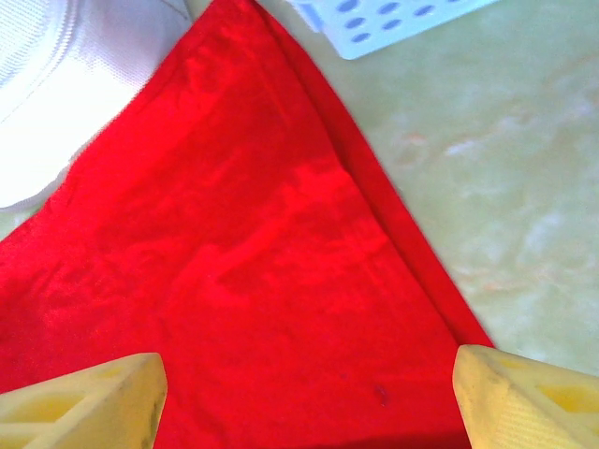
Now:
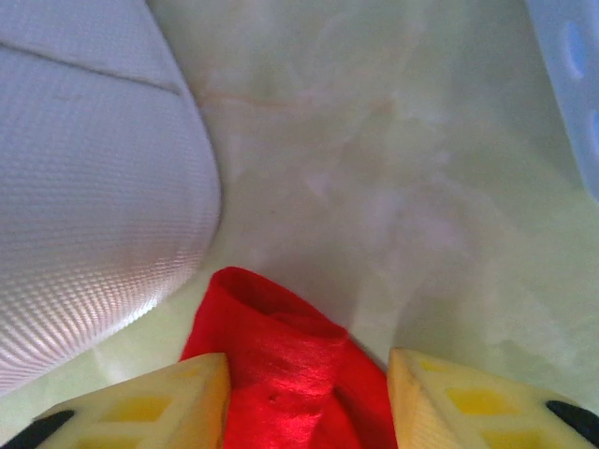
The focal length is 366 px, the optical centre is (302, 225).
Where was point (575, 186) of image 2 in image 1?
[336, 56]
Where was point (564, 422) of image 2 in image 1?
on the gripper
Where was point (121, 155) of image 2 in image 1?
[162, 26]
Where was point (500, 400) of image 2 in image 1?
on the gripper
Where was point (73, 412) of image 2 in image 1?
on the gripper
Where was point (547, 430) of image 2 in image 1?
on the gripper
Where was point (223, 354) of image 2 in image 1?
on the gripper
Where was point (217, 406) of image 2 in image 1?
on the gripper
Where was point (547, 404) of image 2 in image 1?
on the gripper
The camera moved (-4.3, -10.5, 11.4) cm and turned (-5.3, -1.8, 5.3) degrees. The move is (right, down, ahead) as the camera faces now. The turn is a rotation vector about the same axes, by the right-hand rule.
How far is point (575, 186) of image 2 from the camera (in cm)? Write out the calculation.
Match in image 1: (336, 56)
Lens distortion: small
Without the rotation = (336, 56) rotated by (5.3, 1.8, -5.3) degrees = (331, 9)
Shift in x = 331 − 575 = -244 px
Pixels from centre = 331 − 302 = 29 px
Depth = (focal length × move right − pixels from centre × move ahead) ÷ shift = (366 × (-4.3) − 29 × 11.4) ÷ (-244) = (-1573.8 − 330.6) ÷ (-244) = -1904.4 ÷ (-244) = 7.8 cm
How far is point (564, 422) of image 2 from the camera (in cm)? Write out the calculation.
Match in image 1: it moves with the camera, so can't triangulate
Depth by eye ≈ 5.8 cm
